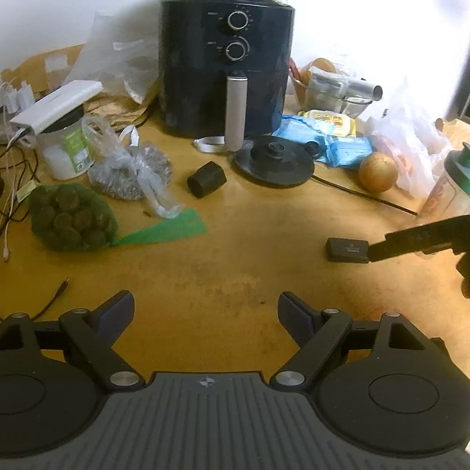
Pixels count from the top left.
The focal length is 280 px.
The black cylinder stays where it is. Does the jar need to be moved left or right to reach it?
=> right
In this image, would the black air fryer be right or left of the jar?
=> right
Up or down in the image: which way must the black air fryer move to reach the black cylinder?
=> down
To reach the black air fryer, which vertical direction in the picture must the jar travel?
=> up
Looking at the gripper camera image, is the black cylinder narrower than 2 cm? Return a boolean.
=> false
